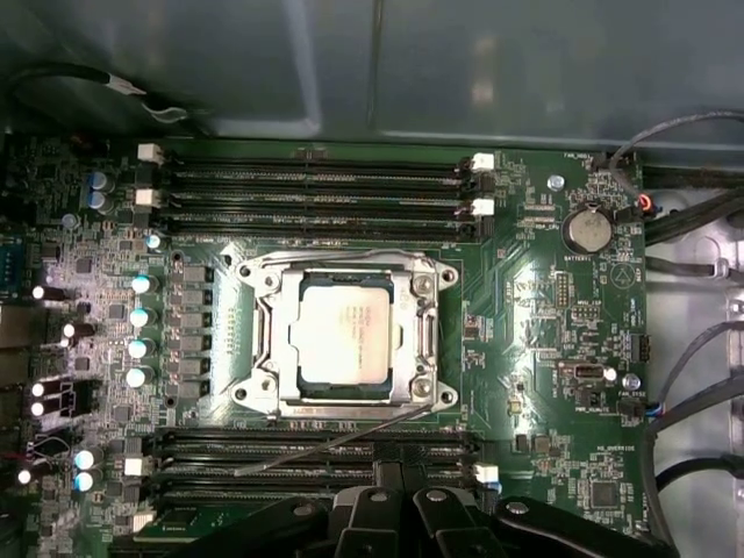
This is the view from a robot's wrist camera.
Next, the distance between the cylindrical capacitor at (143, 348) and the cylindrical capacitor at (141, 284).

~0.028 m

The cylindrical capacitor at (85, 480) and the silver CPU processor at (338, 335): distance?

~0.126 m

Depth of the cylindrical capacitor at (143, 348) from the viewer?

~0.201 m

